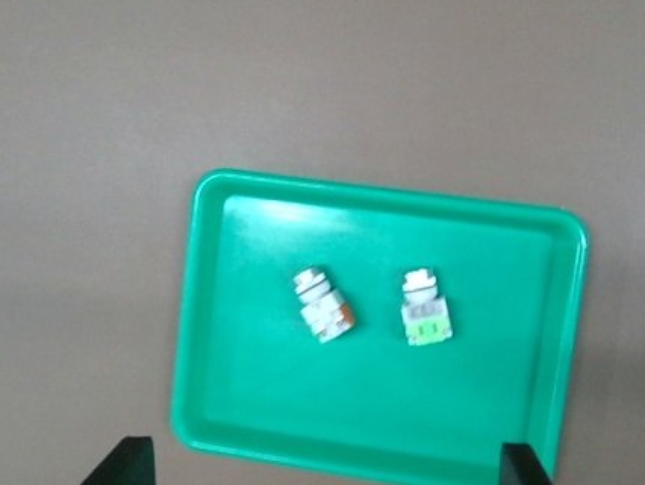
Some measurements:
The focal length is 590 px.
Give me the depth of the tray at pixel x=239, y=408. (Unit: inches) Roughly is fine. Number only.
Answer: 22
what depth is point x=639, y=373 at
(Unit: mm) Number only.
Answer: 487
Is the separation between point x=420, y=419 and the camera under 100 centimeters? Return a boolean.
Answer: True
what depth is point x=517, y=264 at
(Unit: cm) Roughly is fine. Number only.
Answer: 50
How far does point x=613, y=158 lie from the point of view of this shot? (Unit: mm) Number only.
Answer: 483
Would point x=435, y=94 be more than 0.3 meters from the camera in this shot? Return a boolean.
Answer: True
